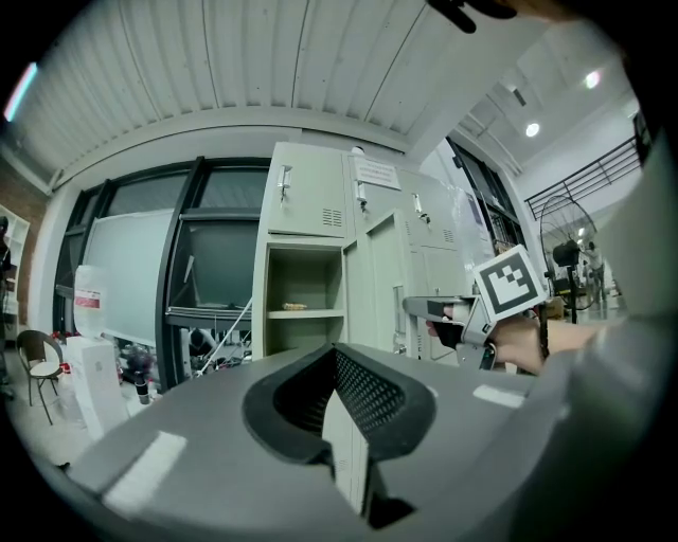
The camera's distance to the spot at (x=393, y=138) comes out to 133.2 cm.
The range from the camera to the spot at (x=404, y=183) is 68.7 cm.
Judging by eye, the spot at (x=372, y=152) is 135.5 cm from the camera.
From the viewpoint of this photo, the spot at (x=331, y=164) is 59.6 cm away.
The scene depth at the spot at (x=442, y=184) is 79.7 cm.
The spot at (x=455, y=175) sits 173.1 cm from the camera.
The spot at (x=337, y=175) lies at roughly 59.1 cm from the camera.
